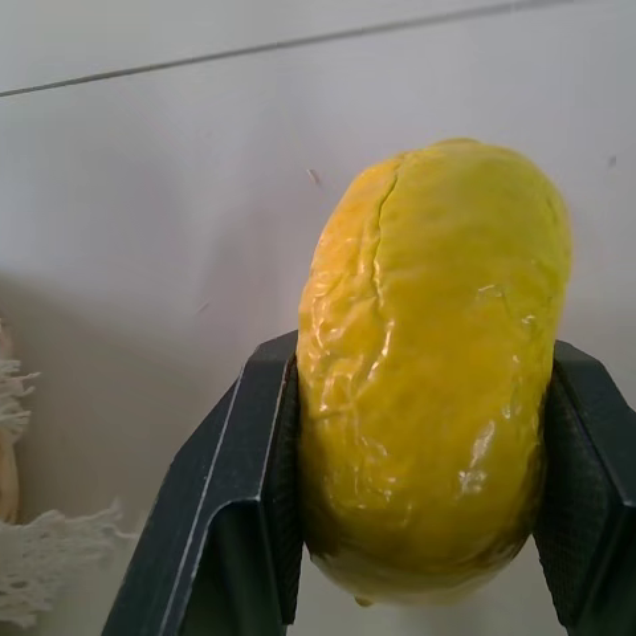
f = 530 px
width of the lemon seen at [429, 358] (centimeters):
3
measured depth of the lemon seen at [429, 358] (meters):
0.06
